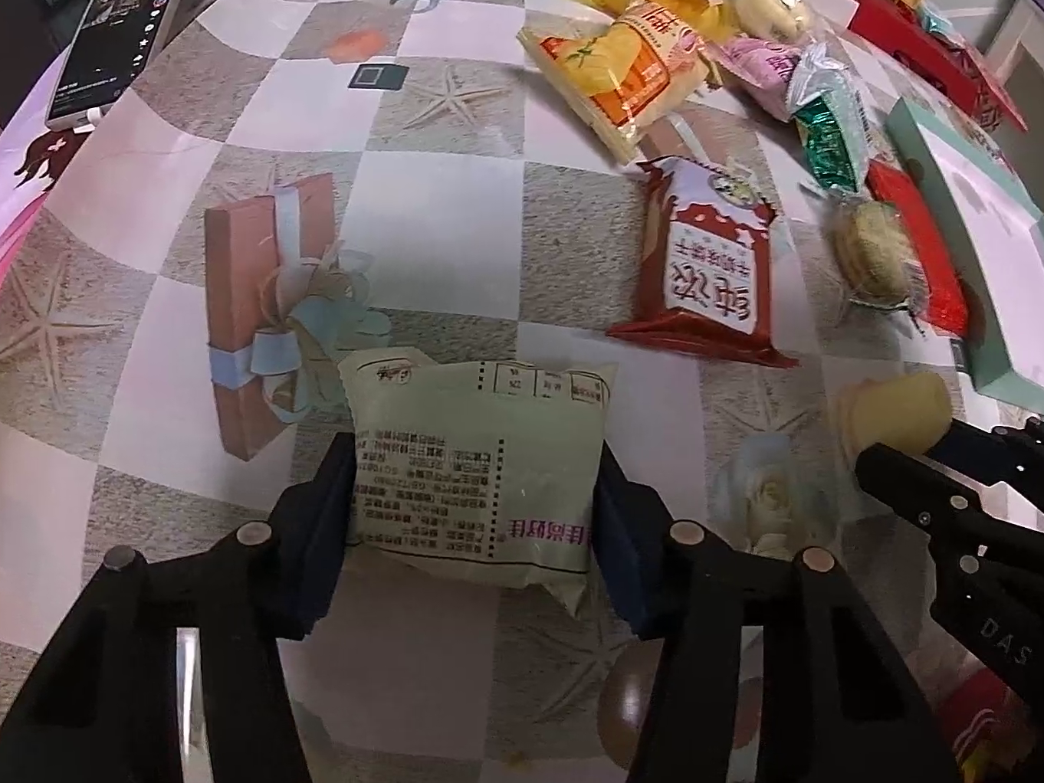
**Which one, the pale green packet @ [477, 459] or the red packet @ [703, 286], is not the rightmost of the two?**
the pale green packet

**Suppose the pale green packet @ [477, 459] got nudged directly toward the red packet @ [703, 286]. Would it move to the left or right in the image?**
right

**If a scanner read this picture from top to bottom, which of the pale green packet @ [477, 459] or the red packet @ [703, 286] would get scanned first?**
the red packet

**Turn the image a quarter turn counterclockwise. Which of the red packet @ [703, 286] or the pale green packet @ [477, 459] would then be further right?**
the pale green packet

